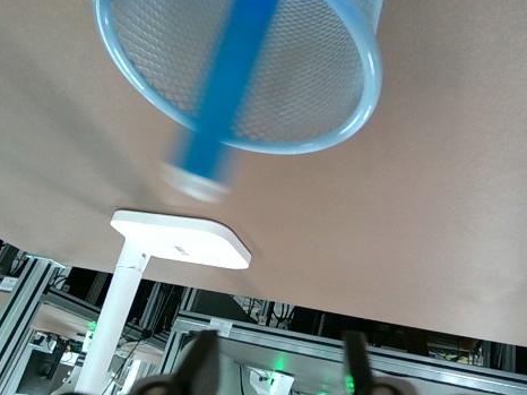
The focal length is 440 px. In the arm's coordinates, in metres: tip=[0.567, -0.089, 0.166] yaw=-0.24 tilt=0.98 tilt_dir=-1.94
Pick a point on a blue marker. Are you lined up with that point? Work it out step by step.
Blue marker: at (226, 83)
Where the gripper would land if it went straight down: (345, 49)
Gap right in the image ~ -0.025 m
Gap up in the image ~ 0.074 m (measured in the arm's xy plane; from this camera angle, the point appears below the landing spot)
Image right, in the arm's axes = (cos(yaw), sin(yaw)) = (cos(-0.24), sin(-0.24)) = (0.971, -0.238)
Image up, in the arm's axes = (-sin(yaw), cos(yaw)) = (0.238, 0.971)
Move = gap right * image right + gap up * image up = -0.025 * (0.971, -0.238) + 0.074 * (0.238, 0.971) = (-0.007, 0.078) m
Goal = tip + move = (0.567, -0.089) + (-0.007, 0.078) = (0.560, -0.011) m
Length of the move = sqrt((-0.007)**2 + 0.078**2) = 0.078 m
Lined up (within 0.02 m)? 0.078 >= 0.02, so no
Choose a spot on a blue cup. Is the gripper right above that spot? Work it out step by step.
Blue cup: at (253, 36)
Where the gripper would land if it went straight down: (345, 49)
Gap right in the image ~ -0.020 m
Gap up in the image ~ 0.079 m
Image right, in the arm's axes = (cos(yaw), sin(yaw)) = (cos(-0.24), sin(-0.24)) = (0.971, -0.238)
Image up, in the arm's axes = (-sin(yaw), cos(yaw)) = (0.238, 0.971)
Move = gap right * image right + gap up * image up = -0.020 * (0.971, -0.238) + 0.079 * (0.238, 0.971) = (-0.001, 0.081) m
Goal = tip + move = (0.567, -0.089) + (-0.001, 0.081) = (0.566, -0.008) m
Length of the move = sqrt((-0.001)**2 + 0.081**2) = 0.081 m
Lined up (within 0.02 m)? 0.081 >= 0.02, so no
